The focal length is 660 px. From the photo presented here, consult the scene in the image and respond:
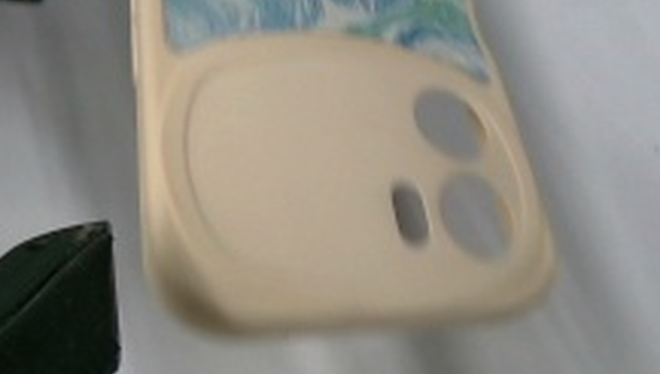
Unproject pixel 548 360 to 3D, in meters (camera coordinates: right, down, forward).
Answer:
(0.059, 0.047, 0.176)

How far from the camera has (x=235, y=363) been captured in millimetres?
193

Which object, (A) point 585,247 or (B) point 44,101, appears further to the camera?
(B) point 44,101

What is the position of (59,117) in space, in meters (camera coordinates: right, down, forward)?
(-0.101, -0.026, 0.249)

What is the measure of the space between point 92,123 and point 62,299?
186 millimetres

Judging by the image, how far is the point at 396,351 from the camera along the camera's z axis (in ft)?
0.607

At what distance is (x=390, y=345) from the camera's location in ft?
0.611

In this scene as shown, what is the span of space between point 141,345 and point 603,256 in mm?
139

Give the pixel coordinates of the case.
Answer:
(339, 156)

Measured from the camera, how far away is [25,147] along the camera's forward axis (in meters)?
0.246

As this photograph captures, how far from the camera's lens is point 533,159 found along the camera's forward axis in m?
0.204

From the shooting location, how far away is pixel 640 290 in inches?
7.06

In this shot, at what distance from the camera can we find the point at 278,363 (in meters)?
0.190

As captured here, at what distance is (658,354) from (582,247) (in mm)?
35

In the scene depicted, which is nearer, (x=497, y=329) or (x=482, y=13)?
(x=497, y=329)

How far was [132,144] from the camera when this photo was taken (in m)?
0.236

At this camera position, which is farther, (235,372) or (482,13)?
(482,13)
